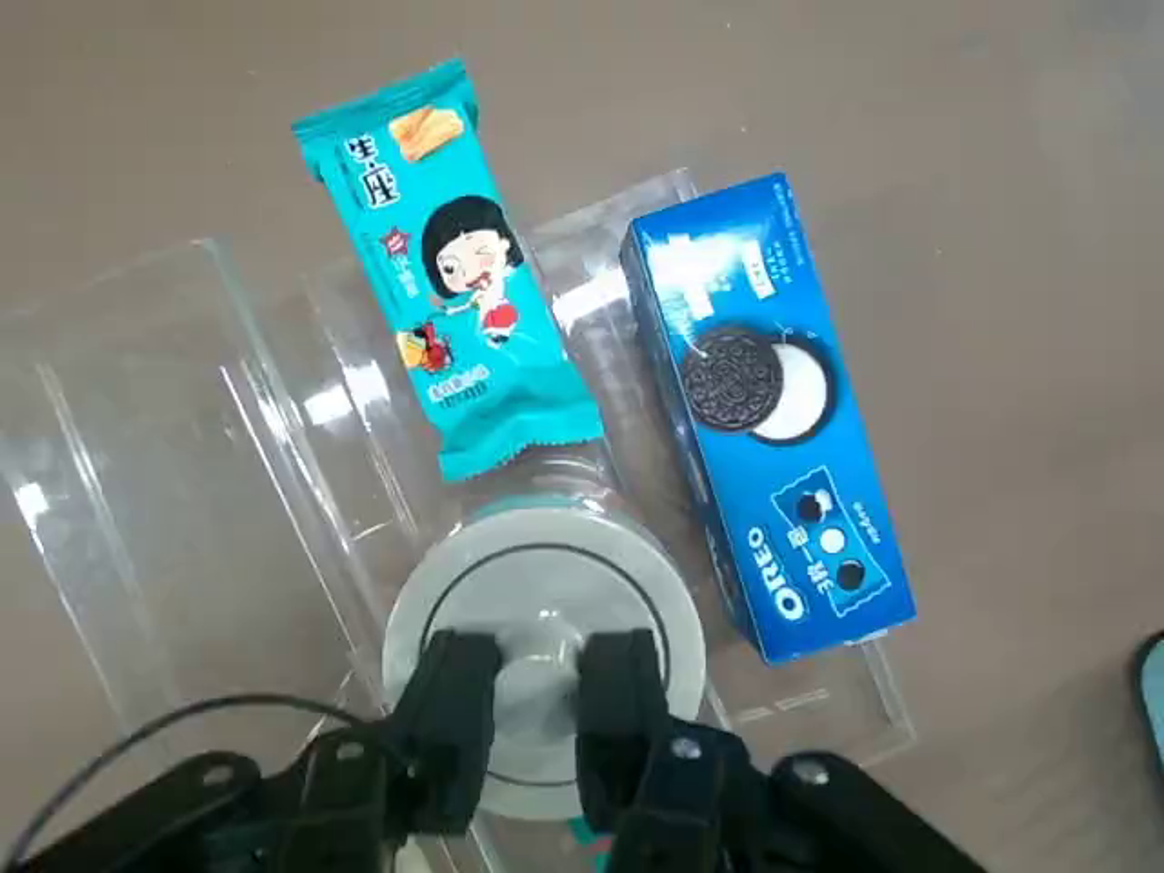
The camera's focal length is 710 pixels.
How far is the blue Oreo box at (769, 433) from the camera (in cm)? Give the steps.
Physical size ≈ 17.5 cm
Edge pixels: (696, 200), (836, 644)
Apparent size = sqrt((836 - 696)^2 + (644 - 200)^2) = 466 px
Depth = focal length * physical size / apparent size = 710 * 17.5 / 466 = 26.7 cm
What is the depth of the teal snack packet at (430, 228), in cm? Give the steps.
Physical size ≈ 11.8 cm
Edge pixels: (377, 94), (520, 450)
Apparent size = sqrt((520 - 377)^2 + (450 - 94)^2) = 384 px
Depth = focal length * physical size / apparent size = 710 * 11.8 / 384 = 21.8 cm
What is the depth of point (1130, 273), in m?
0.354
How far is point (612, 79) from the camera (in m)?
0.336
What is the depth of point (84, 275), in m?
0.325
